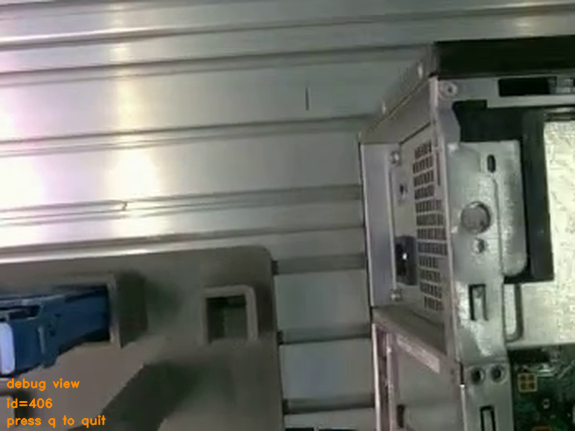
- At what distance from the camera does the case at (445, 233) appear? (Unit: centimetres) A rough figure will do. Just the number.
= 21
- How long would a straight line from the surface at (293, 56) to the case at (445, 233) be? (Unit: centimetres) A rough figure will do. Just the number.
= 20
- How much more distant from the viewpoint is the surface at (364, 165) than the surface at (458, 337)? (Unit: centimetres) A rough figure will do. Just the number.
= 16
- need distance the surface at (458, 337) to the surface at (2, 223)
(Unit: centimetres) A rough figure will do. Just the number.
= 27
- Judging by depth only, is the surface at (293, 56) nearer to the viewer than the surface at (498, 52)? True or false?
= False
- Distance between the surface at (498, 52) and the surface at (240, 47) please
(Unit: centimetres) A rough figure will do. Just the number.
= 20
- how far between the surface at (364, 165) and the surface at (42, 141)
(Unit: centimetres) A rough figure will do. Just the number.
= 18
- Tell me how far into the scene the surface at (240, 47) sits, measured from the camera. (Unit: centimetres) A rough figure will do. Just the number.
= 38
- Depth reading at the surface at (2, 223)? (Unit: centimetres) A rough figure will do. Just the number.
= 37
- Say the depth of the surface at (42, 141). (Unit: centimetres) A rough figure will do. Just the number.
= 37
